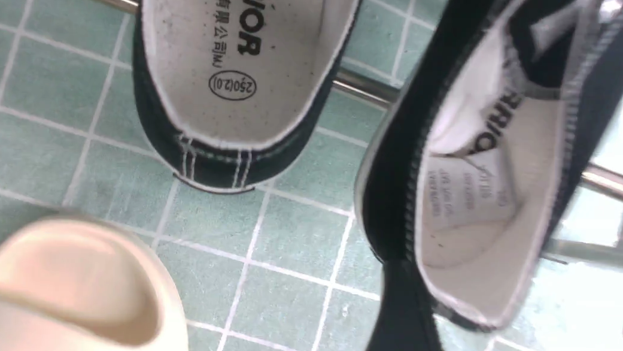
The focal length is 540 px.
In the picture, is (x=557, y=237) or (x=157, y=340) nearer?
(x=157, y=340)

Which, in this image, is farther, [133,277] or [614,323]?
[614,323]

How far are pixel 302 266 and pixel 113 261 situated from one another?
9.7 centimetres

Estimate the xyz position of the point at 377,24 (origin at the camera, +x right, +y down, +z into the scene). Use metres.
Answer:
(0.036, -0.082, 0.296)

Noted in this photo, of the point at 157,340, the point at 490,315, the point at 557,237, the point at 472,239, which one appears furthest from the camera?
the point at 557,237

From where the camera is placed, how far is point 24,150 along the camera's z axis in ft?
0.881

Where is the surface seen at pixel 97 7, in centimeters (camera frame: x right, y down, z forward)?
(-10.9, -8.5, 27.4)

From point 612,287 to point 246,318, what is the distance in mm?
212

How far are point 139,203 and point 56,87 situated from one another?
0.072 meters

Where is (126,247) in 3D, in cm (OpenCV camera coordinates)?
(-8.8, 3.4, 25.7)

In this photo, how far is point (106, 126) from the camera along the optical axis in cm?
27.5

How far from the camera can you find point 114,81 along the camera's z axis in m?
0.275

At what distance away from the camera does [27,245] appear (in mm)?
252

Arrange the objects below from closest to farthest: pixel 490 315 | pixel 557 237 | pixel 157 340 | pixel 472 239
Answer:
pixel 490 315, pixel 472 239, pixel 157 340, pixel 557 237

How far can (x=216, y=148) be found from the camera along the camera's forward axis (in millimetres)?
133

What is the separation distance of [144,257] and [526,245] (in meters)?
0.171

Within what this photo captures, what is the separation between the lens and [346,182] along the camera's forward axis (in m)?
0.297

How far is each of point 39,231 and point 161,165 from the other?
65 mm

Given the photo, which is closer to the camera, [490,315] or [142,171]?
[490,315]

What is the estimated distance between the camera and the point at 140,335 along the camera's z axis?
0.828ft

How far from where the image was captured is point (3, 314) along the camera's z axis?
22.4cm

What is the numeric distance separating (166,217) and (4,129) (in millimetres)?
90

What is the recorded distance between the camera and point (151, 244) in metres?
0.277
